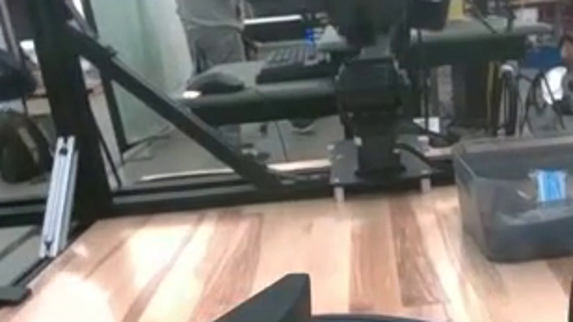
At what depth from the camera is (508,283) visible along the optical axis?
0.477 metres

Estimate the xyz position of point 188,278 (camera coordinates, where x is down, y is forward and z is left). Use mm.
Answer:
(112, 586, 89)

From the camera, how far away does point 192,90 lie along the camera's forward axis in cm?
128.1

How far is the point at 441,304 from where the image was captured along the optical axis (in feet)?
1.518

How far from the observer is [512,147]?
2.047 feet

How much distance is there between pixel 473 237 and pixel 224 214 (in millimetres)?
314

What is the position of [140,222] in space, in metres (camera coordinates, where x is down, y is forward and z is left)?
(0.076, 0.763, 0.172)

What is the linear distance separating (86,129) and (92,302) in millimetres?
266

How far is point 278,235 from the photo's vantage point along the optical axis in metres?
0.657

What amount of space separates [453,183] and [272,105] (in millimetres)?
533

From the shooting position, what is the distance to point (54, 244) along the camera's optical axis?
2.319ft

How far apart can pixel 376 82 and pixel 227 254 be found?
0.262 meters

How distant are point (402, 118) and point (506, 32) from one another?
55.6cm

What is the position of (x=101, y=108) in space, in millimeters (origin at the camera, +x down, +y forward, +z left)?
(-62, 790, 222)

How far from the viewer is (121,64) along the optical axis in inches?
29.47

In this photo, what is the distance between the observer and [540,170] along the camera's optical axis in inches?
24.59

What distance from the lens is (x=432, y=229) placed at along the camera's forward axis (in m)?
0.609
